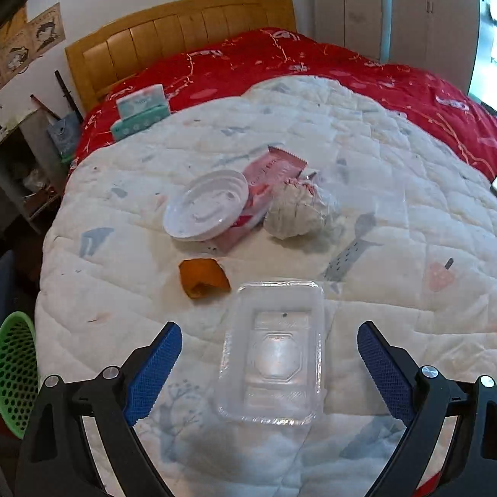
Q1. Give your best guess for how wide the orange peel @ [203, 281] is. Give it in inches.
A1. 1.4 in

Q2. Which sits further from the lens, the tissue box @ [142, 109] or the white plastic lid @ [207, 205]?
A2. Farther: the tissue box

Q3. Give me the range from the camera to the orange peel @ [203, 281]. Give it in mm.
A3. 173 mm, roughly.

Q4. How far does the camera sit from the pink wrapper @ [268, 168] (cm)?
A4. 24.4 cm or so.

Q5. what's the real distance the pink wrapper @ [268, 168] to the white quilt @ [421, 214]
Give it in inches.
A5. About 6.8 in apart.

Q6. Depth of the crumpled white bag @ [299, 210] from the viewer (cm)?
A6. I'd say 17.1 cm.

